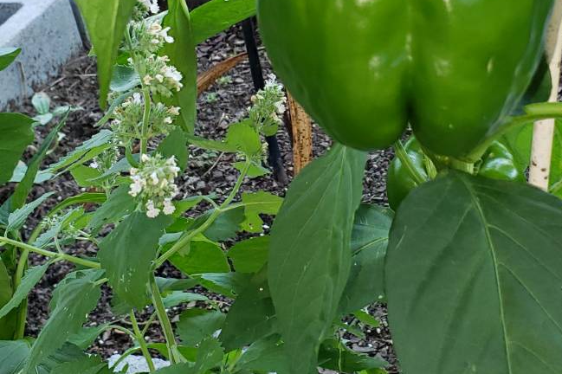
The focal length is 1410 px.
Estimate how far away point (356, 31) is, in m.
0.38
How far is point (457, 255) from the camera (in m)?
0.41
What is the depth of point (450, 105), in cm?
39.0
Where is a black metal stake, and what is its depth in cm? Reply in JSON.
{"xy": [247, 22], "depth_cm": 85.7}
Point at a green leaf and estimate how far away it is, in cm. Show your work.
Location: (366, 258)
Edges: (357, 310), (377, 205)
Span in the image = √((377 - 357)² + (310 - 205)²) = 107 px
Actual span ≈ 3.9 cm
Depth = focal length × actual span / span in the image = 1410 × 3.9 / 107 = 51.4 cm
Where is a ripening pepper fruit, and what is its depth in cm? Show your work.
Location: (406, 22)
Edges: (261, 19), (546, 22)
Span in the image = √((546 - 261)² + (22 - 19)²) = 285 px
Actual span ≈ 7.8 cm
Depth = focal length × actual span / span in the image = 1410 × 7.8 / 285 = 38.6 cm
